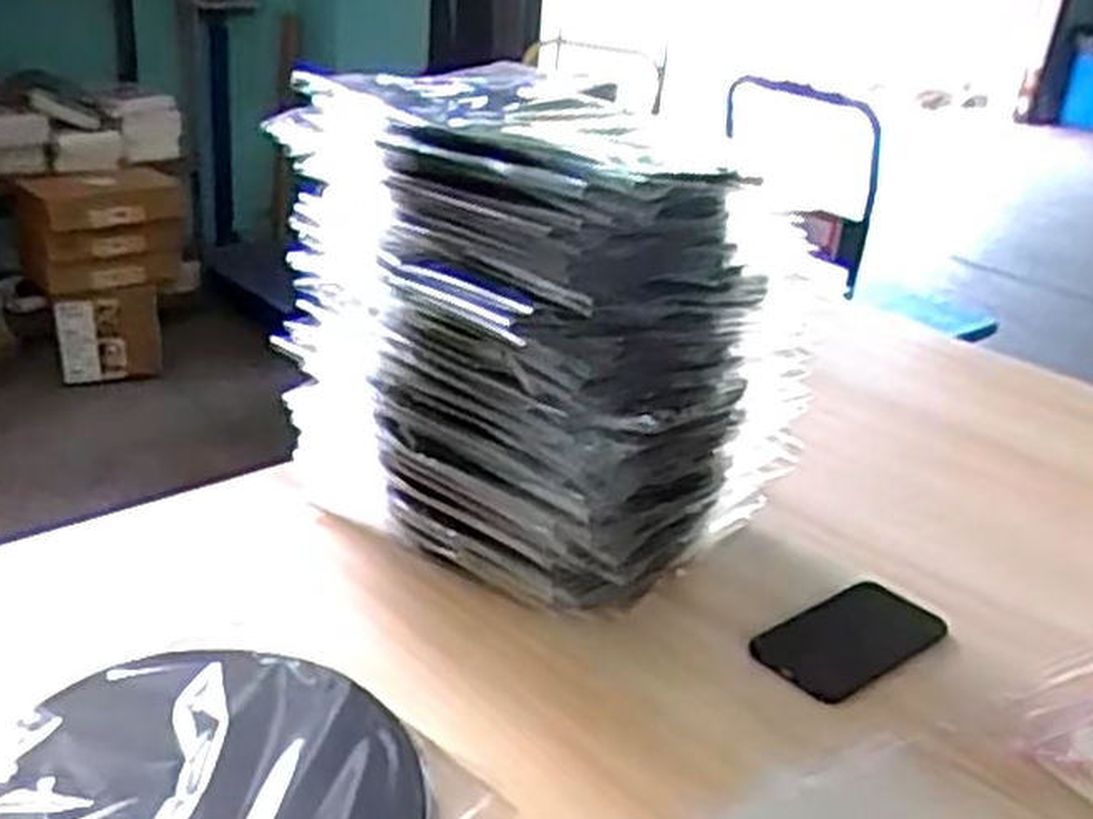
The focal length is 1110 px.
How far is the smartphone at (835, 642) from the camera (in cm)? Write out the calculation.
Opposite edges: (749, 651), (946, 626)
True size parallel to the image plane ≈ 14.6 cm
Size in pixels = √((946 - 749)² + (651 - 626)²) = 199 px
Distance = focal length × true size / size in pixels = 1110 × 14.6 / 199 = 81.4 cm
